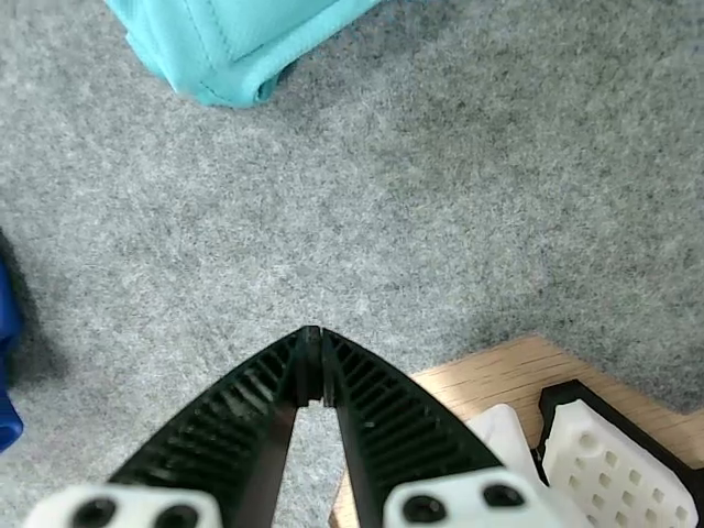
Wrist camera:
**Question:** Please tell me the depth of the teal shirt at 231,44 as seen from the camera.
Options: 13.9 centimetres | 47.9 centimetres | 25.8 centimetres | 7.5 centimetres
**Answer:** 13.9 centimetres

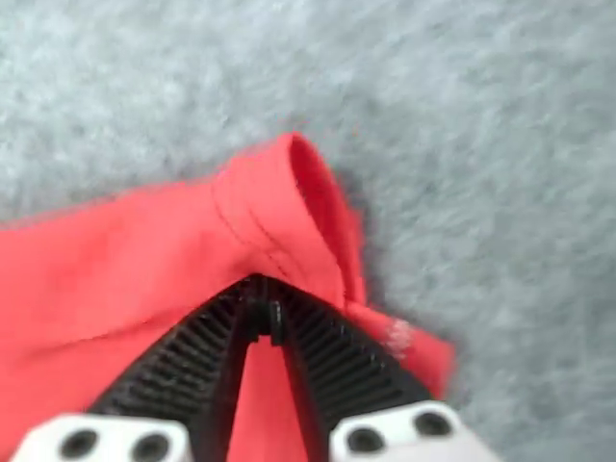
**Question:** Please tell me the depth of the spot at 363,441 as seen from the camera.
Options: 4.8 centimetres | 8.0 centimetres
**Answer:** 8.0 centimetres

